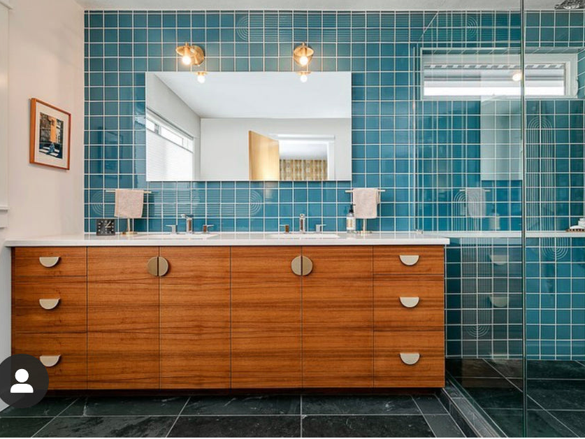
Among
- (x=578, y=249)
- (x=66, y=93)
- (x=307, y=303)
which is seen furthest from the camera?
(x=66, y=93)

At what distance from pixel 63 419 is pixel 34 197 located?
45.8 inches

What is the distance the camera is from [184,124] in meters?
2.65

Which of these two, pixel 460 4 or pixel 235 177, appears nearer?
pixel 460 4

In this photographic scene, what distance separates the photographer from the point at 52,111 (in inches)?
92.6

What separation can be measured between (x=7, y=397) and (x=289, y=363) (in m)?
1.41

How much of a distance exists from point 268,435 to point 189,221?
1.38 meters

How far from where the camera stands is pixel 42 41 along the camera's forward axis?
230cm

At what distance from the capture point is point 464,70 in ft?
6.44

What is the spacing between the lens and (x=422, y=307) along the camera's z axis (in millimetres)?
2020

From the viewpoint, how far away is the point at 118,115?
2666mm

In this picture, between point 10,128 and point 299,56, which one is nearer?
point 10,128

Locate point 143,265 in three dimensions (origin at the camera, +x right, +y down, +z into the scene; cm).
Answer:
(-75, 23, 204)

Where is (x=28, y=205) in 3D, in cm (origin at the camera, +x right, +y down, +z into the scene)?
(-143, -8, 221)

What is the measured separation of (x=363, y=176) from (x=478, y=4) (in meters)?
1.14

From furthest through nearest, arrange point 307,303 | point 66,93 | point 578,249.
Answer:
point 66,93 > point 307,303 > point 578,249

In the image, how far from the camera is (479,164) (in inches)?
71.7

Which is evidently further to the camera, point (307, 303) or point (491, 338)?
point (307, 303)

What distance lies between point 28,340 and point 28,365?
0.12m

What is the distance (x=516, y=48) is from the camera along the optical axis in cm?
156

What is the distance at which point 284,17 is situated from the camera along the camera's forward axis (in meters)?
2.64

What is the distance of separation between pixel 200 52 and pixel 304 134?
86 centimetres

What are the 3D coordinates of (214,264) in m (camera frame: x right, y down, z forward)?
(-0.39, 0.23, 2.04)
